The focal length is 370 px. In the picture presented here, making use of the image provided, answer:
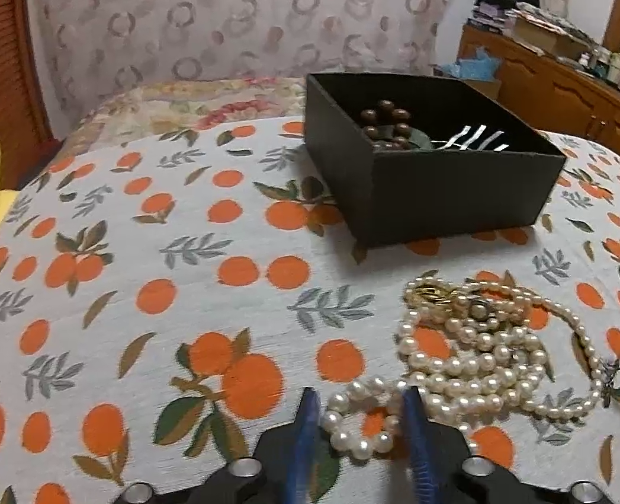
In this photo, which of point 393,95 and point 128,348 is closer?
point 128,348

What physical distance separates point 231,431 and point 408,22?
2.245m

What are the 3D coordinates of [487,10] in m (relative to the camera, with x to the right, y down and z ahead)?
(0.966, -1.505, 1.649)

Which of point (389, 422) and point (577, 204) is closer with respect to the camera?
point (389, 422)

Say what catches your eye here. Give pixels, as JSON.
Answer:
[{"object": "pearl necklace", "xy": [474, 360]}]

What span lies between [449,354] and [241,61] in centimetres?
205.1

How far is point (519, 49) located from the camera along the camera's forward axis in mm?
1453

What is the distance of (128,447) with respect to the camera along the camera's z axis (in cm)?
11.1

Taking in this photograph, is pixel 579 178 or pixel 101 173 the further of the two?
pixel 579 178

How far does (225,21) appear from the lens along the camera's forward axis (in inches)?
64.02

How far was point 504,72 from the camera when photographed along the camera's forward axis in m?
1.599

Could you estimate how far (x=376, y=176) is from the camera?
6.10 inches

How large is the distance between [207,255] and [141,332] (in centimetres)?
5.4

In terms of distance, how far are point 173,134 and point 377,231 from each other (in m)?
0.214

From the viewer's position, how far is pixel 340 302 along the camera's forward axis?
163mm

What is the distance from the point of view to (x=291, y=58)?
1856 mm

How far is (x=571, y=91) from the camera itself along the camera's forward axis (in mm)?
1202

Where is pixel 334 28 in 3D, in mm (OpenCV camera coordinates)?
(89, -1264, 1770)
